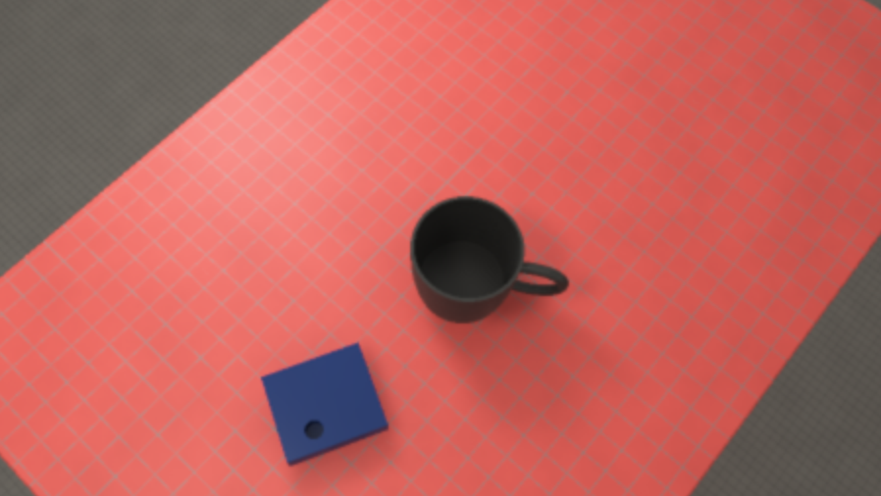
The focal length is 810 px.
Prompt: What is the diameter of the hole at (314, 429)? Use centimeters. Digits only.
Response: 1.5

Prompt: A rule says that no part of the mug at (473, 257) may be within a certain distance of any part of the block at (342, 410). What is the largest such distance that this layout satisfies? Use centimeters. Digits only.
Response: 6.5

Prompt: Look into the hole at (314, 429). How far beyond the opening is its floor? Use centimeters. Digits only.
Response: 1.4

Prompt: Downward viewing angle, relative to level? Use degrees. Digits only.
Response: 67

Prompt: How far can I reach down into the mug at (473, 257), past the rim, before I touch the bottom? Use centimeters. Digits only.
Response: 7.4

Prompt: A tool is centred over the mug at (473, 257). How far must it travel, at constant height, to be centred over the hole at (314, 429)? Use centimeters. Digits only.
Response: 18.1

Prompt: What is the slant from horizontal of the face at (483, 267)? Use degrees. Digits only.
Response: 0

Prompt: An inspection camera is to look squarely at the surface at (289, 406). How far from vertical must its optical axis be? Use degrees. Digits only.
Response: 0

